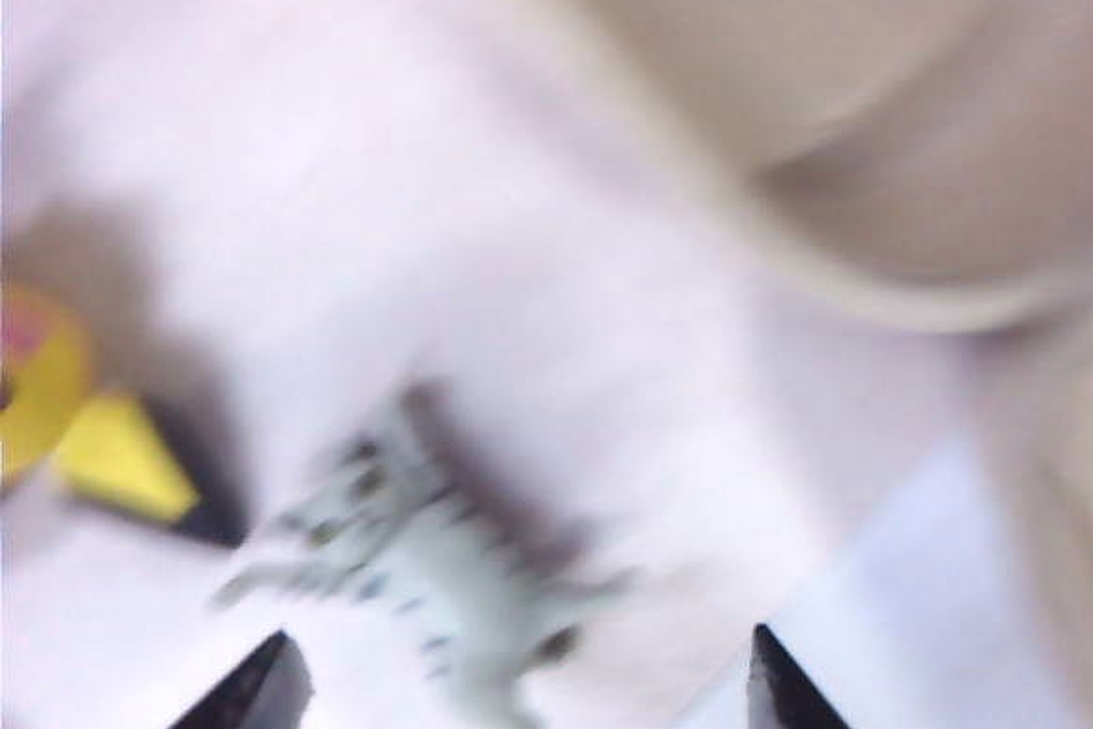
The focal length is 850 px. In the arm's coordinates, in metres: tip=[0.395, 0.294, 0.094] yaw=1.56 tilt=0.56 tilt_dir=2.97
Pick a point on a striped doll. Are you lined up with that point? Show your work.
Striped doll: pixel (442, 577)
Where the gripper would land: (534, 509)
Error right in the image ≈ -0.016 m
Error up in the image ≈ -0.012 m
Image right, in the arm's axes = (cos(yaw), sin(yaw)) = (cos(1.56), sin(1.56)) = (0.011, 1.000)
Image up, in the arm's axes = (-sin(yaw), cos(yaw)) = (-1.000, 0.011)
Move = error right × image right + error up × image up = -0.016 × (0.011, 1.000) + (-0.012) × (-1.000, 0.011) = (0.012, -0.016) m
New position = tip + move = (0.395, 0.294) + (0.012, -0.016) = (0.407, 0.278) m
Distance to move = √(0.012² + (-0.016)²) = 0.02000 m
Lined up (within 0.02 m)? 0.02000 ≥ 0.02, so no
